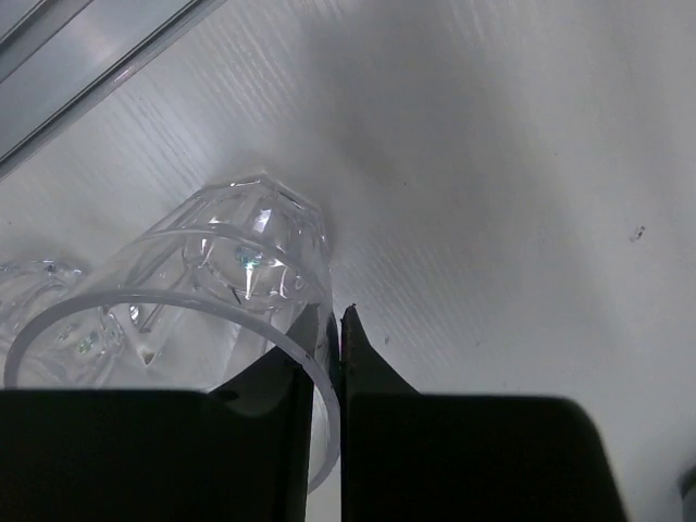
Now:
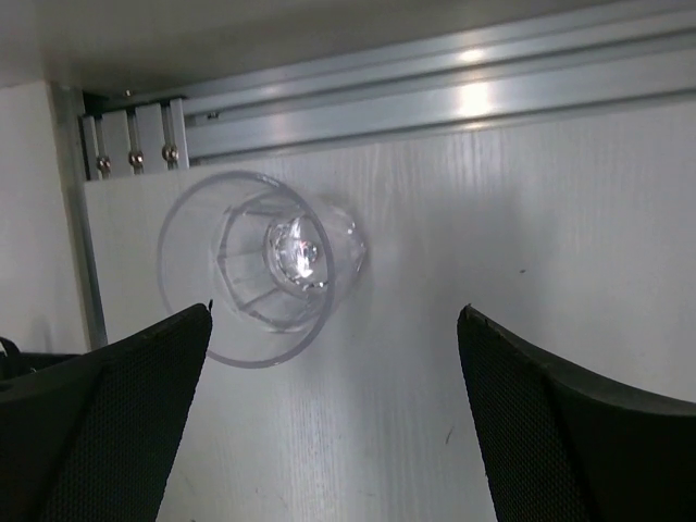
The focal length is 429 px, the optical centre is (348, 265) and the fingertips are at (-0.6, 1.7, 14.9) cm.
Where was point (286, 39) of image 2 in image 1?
out of view
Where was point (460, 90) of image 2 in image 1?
[73, 33]
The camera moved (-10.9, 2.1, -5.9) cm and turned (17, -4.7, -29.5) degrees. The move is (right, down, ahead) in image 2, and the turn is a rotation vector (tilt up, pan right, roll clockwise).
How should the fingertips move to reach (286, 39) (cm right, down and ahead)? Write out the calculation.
Match in image 1: out of view, so can't triangulate
Estimated depth ≈ 24.1 cm
Right of the camera = (x - centre x) · depth / focal length = (286 - 348) · 24.1 / 429 = -3.5 cm
Down from the camera = (y - centre y) · depth / focal length = (39 - 265) · 24.1 / 429 = -12.7 cm
From the fingertips = (right, down, depth) - fingertips = (-3.5, -12.7, 24.1) - (-0.6, 1.7, 14.9) = (-2.9, -14.4, 9.2) cm
Would the fingertips close on that exact spot? no
